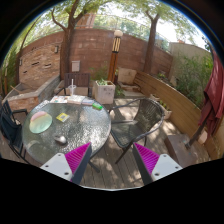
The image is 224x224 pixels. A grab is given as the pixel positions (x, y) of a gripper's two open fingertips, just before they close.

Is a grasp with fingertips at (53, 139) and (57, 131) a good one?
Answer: No

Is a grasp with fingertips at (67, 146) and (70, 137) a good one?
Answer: No

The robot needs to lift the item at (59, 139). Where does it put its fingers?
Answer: [[57, 145], [63, 134]]

